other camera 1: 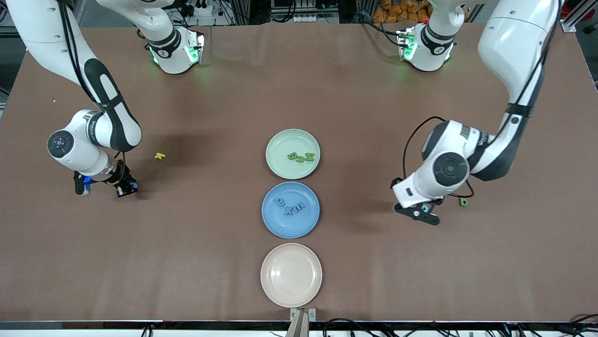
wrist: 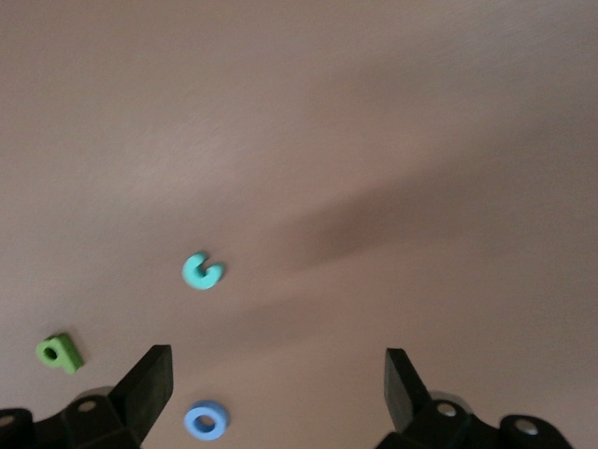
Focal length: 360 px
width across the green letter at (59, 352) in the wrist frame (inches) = 1
